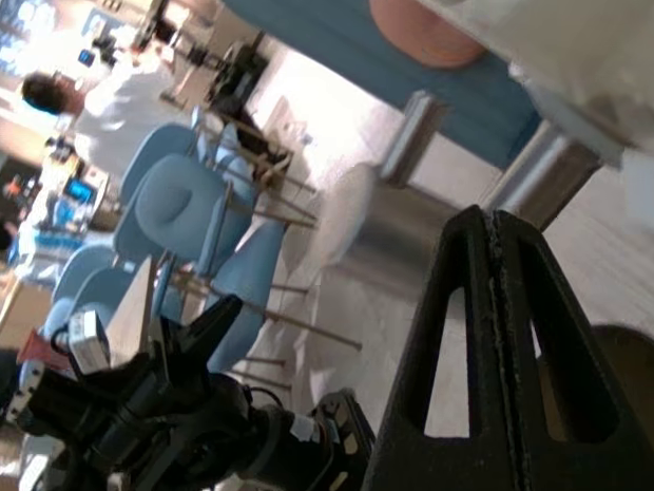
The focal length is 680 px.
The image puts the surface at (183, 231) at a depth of 291.4 cm.
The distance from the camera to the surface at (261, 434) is 76.6 cm.
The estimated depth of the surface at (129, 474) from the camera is 75.0 cm.
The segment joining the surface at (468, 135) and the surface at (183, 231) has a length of 191.1 cm.
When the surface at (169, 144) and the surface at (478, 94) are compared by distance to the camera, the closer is the surface at (478, 94).
